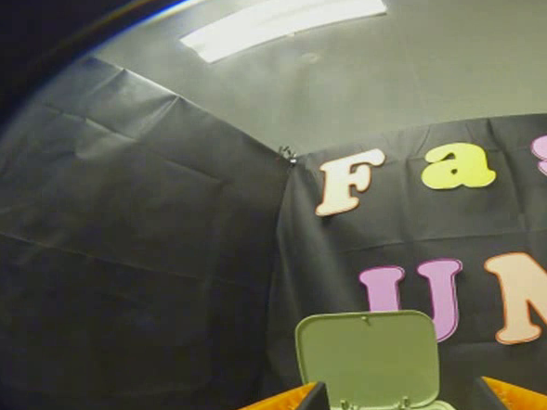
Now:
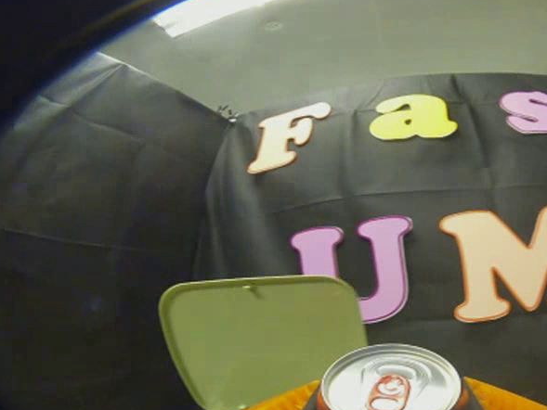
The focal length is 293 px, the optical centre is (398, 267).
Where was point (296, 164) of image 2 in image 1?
[360, 209]
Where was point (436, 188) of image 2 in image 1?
[481, 234]
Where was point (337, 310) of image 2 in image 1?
[423, 336]
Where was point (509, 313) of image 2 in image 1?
[540, 336]
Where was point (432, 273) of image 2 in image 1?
[477, 305]
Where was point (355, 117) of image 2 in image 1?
[407, 165]
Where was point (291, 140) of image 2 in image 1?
[352, 186]
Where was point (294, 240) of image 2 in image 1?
[362, 277]
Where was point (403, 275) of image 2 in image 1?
[454, 306]
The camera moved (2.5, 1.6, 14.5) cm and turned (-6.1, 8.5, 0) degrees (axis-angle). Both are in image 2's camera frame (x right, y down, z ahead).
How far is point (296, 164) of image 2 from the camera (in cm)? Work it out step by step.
Same point in image 1: (360, 209)
Lens distortion: too large to triangulate
Depth ≈ 76.3 cm
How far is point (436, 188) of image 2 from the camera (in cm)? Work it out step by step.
Same point in image 1: (481, 234)
Lens distortion: too large to triangulate
Depth ≈ 64.9 cm
